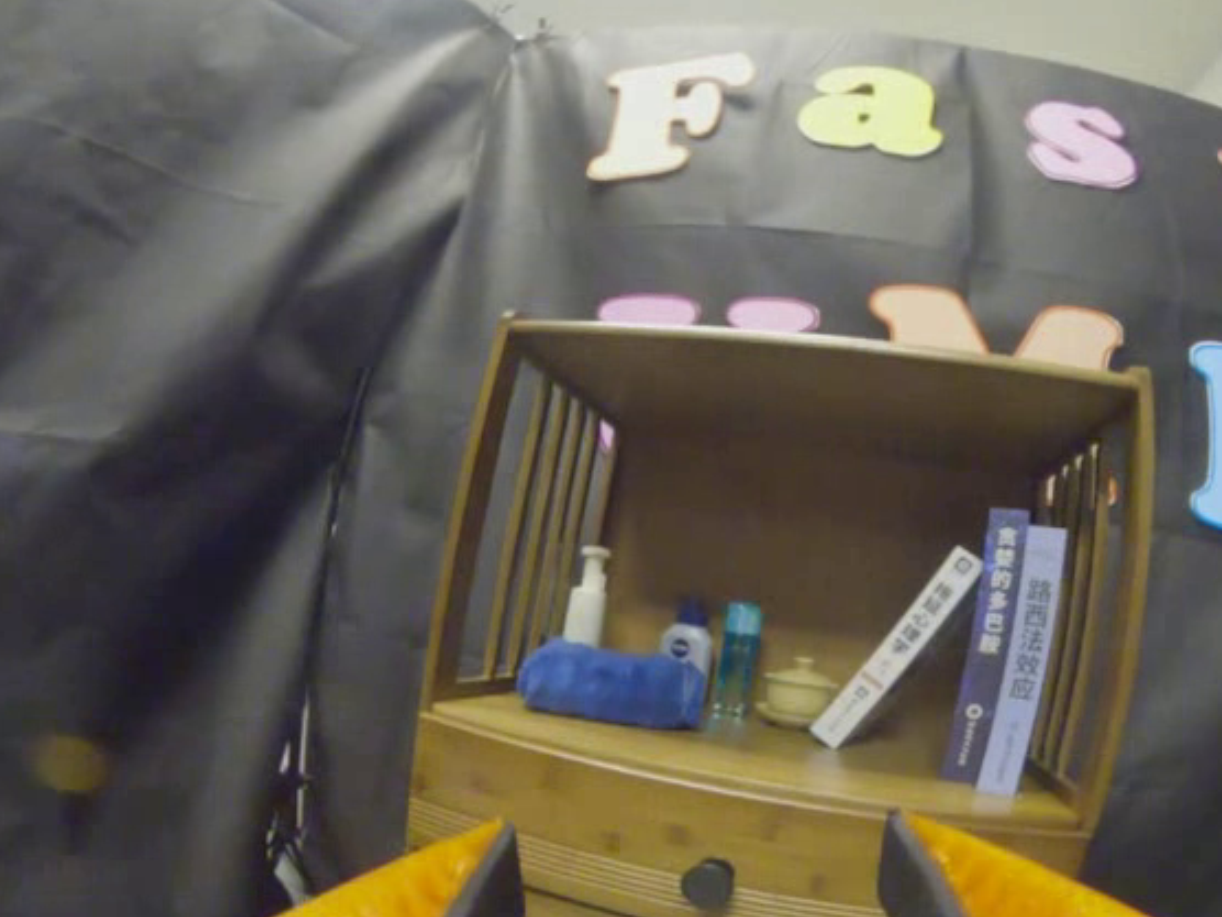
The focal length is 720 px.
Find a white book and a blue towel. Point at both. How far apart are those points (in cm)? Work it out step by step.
White book: pixel (948, 588), depth ~ 64.5 cm
Blue towel: pixel (627, 687), depth ~ 63.8 cm
Offset in the image plane ~ 31.4 cm
Depth offset = 64.5 - 63.8 = 0.7 cm
Total distance = sqrt(offset in the image plane**2 + depth offset**2) = sqrt(31.4**2 + 0.7**2) = 31.4 cm
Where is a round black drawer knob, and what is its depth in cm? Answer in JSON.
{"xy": [704, 885], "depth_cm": 46.4}
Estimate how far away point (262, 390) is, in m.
0.750
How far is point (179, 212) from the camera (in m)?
0.578
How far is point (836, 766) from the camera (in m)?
0.599
